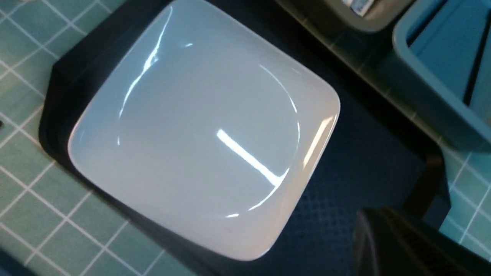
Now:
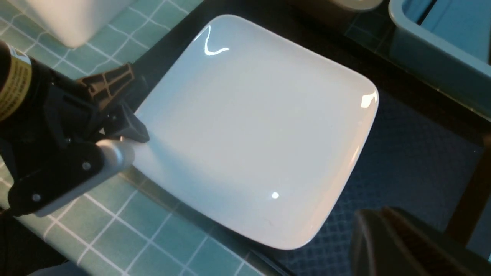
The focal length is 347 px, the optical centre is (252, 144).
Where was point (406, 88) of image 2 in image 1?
[386, 108]
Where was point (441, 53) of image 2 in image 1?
[430, 88]
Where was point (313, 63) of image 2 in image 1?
[301, 71]
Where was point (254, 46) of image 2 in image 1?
[241, 42]
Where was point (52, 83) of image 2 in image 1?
moved
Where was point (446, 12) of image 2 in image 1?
[439, 30]
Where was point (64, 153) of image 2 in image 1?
moved
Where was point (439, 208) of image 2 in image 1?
hidden
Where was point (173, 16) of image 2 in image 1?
out of view
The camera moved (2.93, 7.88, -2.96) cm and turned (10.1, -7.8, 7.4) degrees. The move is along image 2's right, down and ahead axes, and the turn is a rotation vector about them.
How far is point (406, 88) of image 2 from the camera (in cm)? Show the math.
Match in image 1: (386, 108)
Lens distortion: small
Corrected for the turn = (386, 108) rotated by (-10.1, 7.8, -7.4) degrees = (440, 148)
Parallax in y = 148 - 88 = 60 px
Pixels from centre = 148 - 144 = 4 px
Depth = (focal length · move down - pixels from centre · move ahead) / parallax = (347 · 7.88 - 4 · (-2.96)) / 60 = (2734.36 - (-11.84)) / 60 = 2746.2 / 60 = 45.8 cm
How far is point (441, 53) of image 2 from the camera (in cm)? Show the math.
Match in image 1: (430, 88)
Lens distortion: small
Corrected for the turn = (430, 88) rotated by (-10.1, 7.8, -7.4) degrees = (485, 121)
Parallax in y = 121 - 53 = 68 px
Pixels from centre = 121 - 144 = -23 px
Depth = (focal length · move down - pixels from centre · move ahead) / parallax = (347 · 7.88 - (-23) · (-2.96)) / 68 = (2734.36 - 68.08) / 68 = 2666.28 / 68 = 39.2 cm
